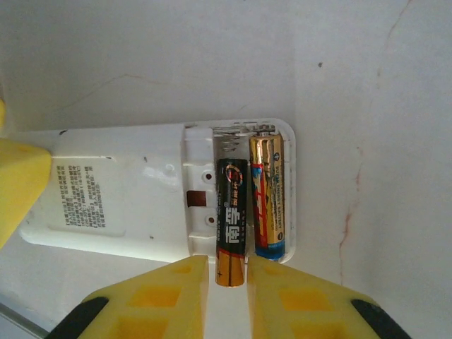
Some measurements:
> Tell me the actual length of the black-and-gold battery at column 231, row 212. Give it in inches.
Roughly 1.8 in at its longest.
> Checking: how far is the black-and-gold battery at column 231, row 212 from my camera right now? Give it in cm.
Its depth is about 9.3 cm.
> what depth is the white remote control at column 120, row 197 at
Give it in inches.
4.1 in from the camera.
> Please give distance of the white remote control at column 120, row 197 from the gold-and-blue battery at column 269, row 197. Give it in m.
roughly 0.055 m
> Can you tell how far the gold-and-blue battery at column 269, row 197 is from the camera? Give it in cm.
9.0 cm, roughly.
